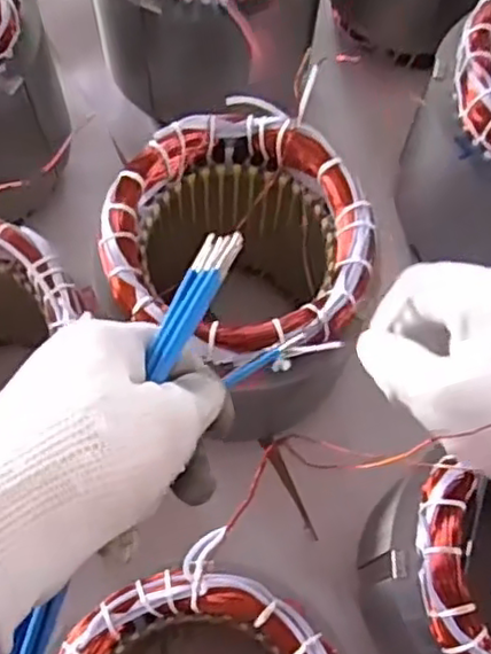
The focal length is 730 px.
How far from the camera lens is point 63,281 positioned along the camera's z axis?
14.54 inches

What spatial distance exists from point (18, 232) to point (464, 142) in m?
0.256

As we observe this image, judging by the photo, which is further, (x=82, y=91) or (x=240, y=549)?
(x=82, y=91)

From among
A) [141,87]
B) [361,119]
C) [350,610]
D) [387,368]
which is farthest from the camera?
[361,119]

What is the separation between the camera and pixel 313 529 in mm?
477

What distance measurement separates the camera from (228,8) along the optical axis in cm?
48.1

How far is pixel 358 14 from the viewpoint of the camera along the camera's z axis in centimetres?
61.6

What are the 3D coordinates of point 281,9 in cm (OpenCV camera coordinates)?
(2.3, -19.9, 50.6)

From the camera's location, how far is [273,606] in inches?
12.10

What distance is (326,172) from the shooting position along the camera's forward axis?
1.314 feet

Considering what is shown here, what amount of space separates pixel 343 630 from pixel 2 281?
0.299 meters

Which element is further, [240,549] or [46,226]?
[46,226]

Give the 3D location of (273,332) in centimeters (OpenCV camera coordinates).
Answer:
(1.4, 0.5, 36.1)

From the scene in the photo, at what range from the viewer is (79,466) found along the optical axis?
7.23 inches

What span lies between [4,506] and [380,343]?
0.181m

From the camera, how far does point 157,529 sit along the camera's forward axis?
1.501 feet

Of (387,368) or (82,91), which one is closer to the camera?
(387,368)

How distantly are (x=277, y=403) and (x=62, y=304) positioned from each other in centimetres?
15.9

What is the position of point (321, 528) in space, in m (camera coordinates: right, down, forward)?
(0.052, 0.138, 0.478)

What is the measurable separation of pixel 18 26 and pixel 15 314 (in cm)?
17.0

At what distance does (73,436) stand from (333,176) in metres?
0.252

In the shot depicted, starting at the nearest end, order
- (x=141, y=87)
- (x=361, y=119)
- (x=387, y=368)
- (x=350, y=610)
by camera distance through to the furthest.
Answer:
(x=387, y=368), (x=350, y=610), (x=141, y=87), (x=361, y=119)

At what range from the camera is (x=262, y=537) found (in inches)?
18.70
